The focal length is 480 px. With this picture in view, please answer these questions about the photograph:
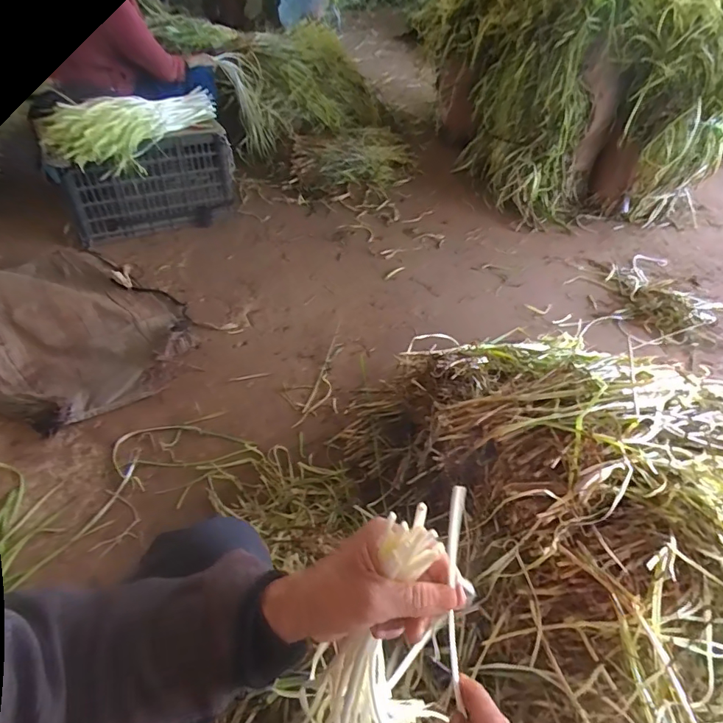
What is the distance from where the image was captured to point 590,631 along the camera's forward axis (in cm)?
58.0

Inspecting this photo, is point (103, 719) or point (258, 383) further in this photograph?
point (258, 383)

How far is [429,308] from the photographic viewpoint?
141.3cm

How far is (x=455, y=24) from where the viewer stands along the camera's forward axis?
1948mm

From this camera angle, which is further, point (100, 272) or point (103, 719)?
point (100, 272)

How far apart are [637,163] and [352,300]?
4.067ft

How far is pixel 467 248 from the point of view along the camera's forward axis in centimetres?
166.7

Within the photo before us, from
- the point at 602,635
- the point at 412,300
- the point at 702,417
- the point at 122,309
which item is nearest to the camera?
the point at 602,635

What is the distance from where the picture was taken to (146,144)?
138.3 cm

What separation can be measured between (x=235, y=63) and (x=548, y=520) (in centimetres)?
175.9

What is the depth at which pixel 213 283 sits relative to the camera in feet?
4.603

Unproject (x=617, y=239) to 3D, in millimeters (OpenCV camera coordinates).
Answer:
(967, -461, 1802)

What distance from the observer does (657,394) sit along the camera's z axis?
738 millimetres

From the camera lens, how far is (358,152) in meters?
1.982

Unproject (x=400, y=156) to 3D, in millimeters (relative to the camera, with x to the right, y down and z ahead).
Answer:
(175, -910, 2115)

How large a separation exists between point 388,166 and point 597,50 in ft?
2.747

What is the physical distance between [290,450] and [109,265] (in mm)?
853

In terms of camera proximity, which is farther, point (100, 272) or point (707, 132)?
point (707, 132)

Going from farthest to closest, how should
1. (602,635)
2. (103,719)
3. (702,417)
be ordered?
(702,417) > (602,635) > (103,719)

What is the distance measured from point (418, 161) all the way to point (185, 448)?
161.9 centimetres

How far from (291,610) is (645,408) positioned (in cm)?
62.3

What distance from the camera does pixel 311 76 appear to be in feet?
6.358

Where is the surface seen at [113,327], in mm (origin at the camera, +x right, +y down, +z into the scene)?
(-633, -87, 1214)
